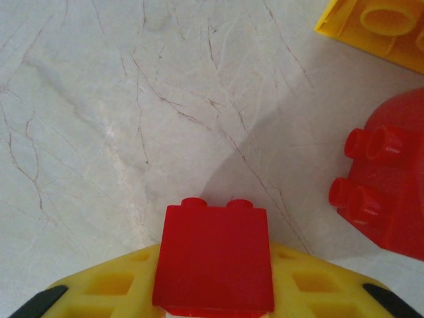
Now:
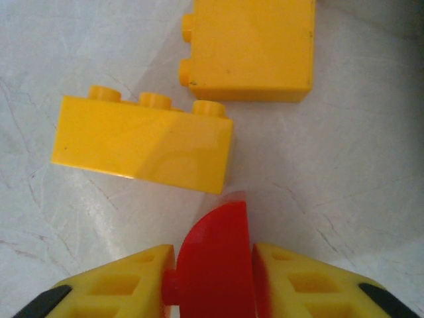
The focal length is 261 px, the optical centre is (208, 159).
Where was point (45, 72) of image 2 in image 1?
out of view
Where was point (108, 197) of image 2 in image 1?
[306, 71]
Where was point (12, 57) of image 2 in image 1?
out of view
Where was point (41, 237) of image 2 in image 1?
[212, 102]
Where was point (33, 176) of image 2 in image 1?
[216, 30]
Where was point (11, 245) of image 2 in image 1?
[174, 105]
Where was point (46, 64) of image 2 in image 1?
out of view
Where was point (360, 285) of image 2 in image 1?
on the gripper
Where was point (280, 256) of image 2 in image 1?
on the gripper
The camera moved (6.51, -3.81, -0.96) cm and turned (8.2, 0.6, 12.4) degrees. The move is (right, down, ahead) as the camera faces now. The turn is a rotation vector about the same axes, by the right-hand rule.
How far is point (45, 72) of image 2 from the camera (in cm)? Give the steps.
Same point in image 1: out of view, so can't triangulate
Depth ≈ 10.6 cm
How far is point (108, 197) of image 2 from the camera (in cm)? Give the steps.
Same point in image 1: (306, 71)
Lens distortion: small
With the camera's turn undone = (306, 71) rotated by (-8.2, -0.6, -12.4) degrees = (283, 93)
Disparity in x = 283 - 108 = 175 px
Pixels from centre = 283 - 208 = 75 px
Depth = (focal length * move right - pixels from centre * move ahead) / disparity = (261 * 6.51 - 75 * (-0.96)) / 175 = (1699.11 - (-72)) / 175 = 1771.11 / 175 = 10.1 cm
